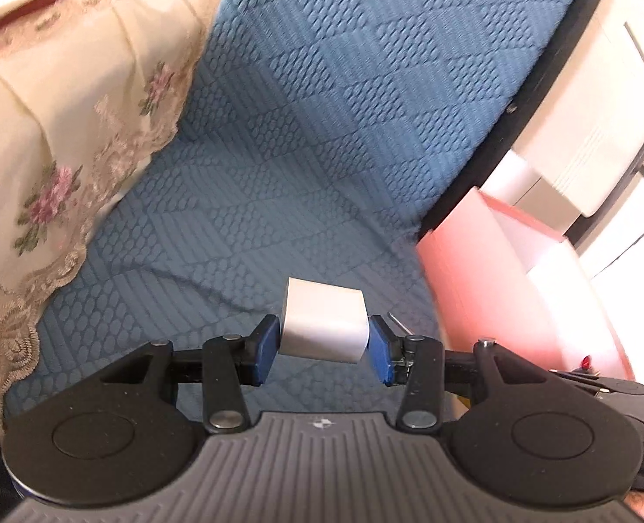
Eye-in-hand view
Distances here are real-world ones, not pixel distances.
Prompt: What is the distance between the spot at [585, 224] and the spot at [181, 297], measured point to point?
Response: The spot at [585, 224] and the spot at [181, 297] sit about 68.1 centimeters from each other.

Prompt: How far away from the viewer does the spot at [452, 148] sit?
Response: The spot at [452, 148] sits 37.7 centimeters from the camera.

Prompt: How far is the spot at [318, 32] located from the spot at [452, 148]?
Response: The vector from the spot at [318, 32] to the spot at [452, 148] has a length of 22.1 centimeters.

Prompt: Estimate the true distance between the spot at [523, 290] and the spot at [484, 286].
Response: The distance of the spot at [523, 290] from the spot at [484, 286] is about 5.6 centimeters.

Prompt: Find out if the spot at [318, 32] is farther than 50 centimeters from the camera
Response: no

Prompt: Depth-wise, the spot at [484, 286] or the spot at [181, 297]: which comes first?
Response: When the spot at [484, 286] and the spot at [181, 297] are compared by distance to the camera, the closer is the spot at [181, 297].

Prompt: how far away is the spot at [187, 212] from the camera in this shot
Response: In camera coordinates, the spot at [187, 212] has a depth of 28.8 centimeters.

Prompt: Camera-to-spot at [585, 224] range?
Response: In camera coordinates, the spot at [585, 224] has a depth of 48.0 centimeters.

